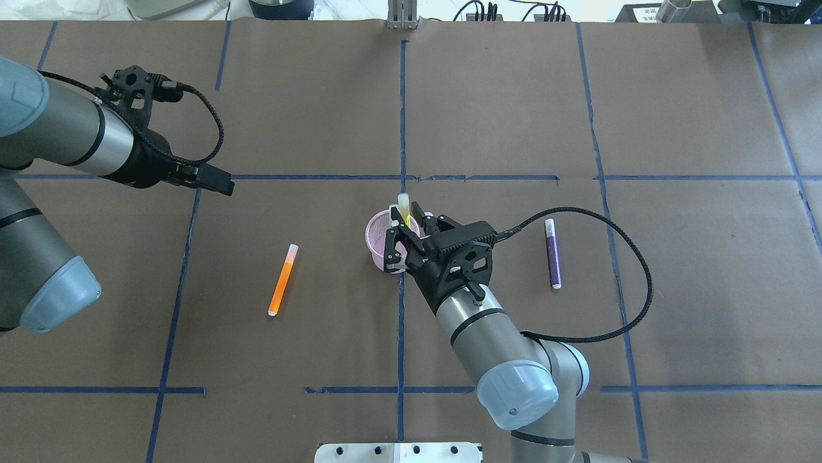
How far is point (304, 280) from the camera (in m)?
0.823
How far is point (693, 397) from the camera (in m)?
0.759
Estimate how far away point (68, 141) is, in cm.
43.5
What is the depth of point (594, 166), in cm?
90.8
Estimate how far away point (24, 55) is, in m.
0.986
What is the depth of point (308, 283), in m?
0.821
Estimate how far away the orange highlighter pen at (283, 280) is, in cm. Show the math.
Opposite edges: (271, 316), (295, 243)
True span ≈ 13.8 cm
Span in pixels = √((295 − 271)² + (316 − 243)²) = 77 px
Focal length ≈ 450 px
Distance from the camera = focal length × true span / span in pixels = 450 × 13.8 / 77 = 80.6 cm
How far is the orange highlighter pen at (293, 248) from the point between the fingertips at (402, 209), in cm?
26.9
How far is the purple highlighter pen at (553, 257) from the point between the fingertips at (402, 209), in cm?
32.7
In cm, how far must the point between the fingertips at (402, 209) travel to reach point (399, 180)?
22.6
